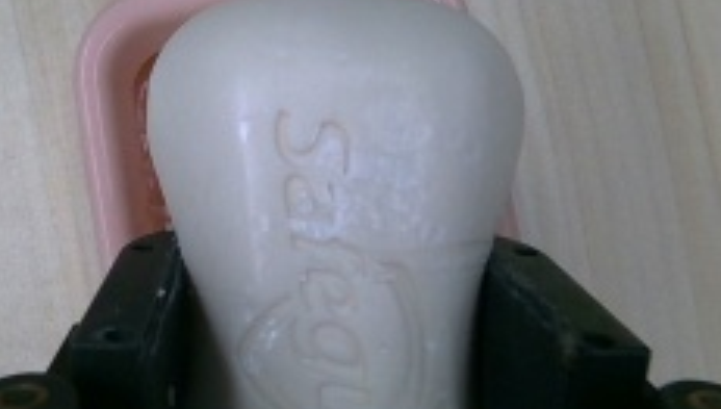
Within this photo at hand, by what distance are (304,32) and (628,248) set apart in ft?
0.45

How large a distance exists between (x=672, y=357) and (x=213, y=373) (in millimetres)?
146

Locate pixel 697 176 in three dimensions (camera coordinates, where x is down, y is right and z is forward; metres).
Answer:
(-0.007, 0.085, 0.188)

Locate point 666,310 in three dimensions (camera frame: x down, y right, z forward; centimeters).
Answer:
(2.7, 7.6, 18.4)

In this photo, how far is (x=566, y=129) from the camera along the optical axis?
0.608 feet

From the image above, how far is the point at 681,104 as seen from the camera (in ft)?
0.62

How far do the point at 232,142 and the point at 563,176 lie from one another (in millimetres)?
132

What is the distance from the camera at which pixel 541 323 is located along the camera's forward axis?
0.07 meters

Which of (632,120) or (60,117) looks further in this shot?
(632,120)

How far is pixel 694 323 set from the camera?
18.4 centimetres

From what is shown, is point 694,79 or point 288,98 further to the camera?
point 694,79

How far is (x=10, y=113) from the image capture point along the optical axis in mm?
165

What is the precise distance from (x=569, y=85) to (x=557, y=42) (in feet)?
0.04

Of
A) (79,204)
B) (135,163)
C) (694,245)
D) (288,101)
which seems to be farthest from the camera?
(694,245)

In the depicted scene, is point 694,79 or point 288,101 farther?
point 694,79

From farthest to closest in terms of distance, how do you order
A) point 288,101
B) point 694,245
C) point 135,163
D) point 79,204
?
point 694,245 > point 79,204 > point 135,163 > point 288,101

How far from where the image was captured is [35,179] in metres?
0.16

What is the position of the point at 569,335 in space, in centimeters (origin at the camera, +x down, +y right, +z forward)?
(1.3, 2.0, 7.0)

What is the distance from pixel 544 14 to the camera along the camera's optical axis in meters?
0.19

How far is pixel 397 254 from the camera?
7.1 centimetres

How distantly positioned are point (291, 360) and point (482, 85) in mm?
35

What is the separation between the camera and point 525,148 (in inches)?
7.22
